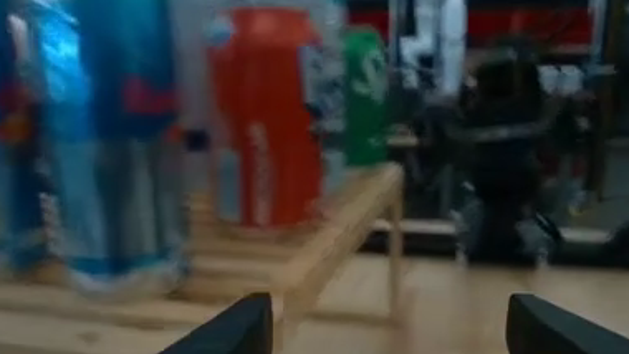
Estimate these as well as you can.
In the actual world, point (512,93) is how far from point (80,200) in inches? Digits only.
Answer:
18.9
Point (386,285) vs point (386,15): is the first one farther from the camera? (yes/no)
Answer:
no
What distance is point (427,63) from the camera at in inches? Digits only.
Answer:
104.1
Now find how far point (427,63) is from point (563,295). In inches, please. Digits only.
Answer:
85.1
